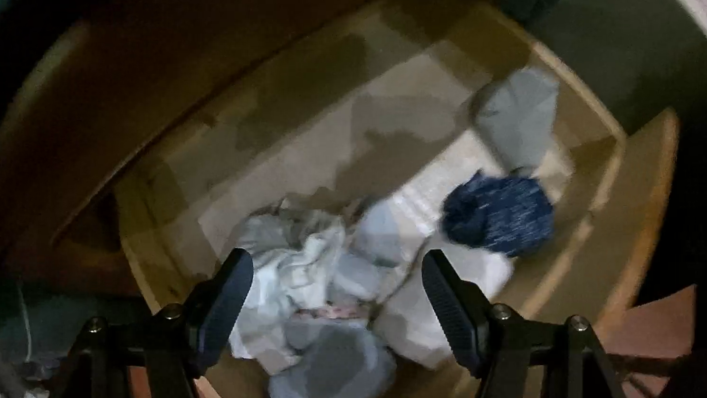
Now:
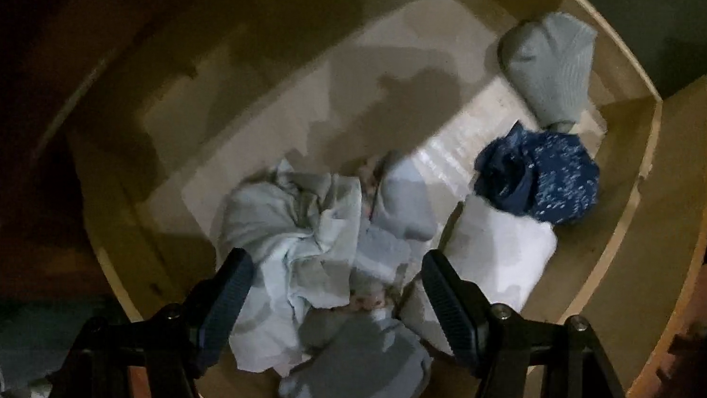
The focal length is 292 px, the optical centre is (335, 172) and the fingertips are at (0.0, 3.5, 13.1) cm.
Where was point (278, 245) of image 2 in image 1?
[274, 257]
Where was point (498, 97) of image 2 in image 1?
[465, 148]
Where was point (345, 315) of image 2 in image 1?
[324, 321]
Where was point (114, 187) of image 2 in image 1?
[144, 212]
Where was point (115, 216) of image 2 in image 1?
[144, 234]
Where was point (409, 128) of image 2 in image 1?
[387, 175]
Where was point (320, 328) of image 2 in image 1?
[303, 333]
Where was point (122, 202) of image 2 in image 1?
[150, 224]
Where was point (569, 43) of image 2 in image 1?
[530, 97]
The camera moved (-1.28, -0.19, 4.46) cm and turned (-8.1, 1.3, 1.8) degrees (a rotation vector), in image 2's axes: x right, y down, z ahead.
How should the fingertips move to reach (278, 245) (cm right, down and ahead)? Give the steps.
Same point in image 1: (274, 257)
Lens distortion: too large to triangulate
Depth by eye ≈ 12.4 cm
Right of the camera = (x − centre x) × depth / focal length = (278 − 335) × 12.4 / 292 = -2.4 cm
Down from the camera = (y − centre y) × depth / focal length = (245 − 172) × 12.4 / 292 = 3.1 cm
Offset = (right, down, depth) − fingertips = (-2.4, 3.1, 12.4) − (0.0, 3.5, 13.1) = (-2.4, -0.4, -0.7) cm
Between the fingers? maybe
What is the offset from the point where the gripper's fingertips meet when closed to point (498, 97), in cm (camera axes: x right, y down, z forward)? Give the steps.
Same point in image 1: (465, 148)
Lens distortion: too large to triangulate
Depth by eye ≈ 18.4 cm
Right of the camera ≈ 11.8 cm
Down from the camera ≈ -5.4 cm
Offset = (right, down, depth) − fingertips = (11.8, -5.4, 18.4) − (0.0, 3.5, 13.1) = (11.8, -8.9, 5.3) cm
Between the fingers? no
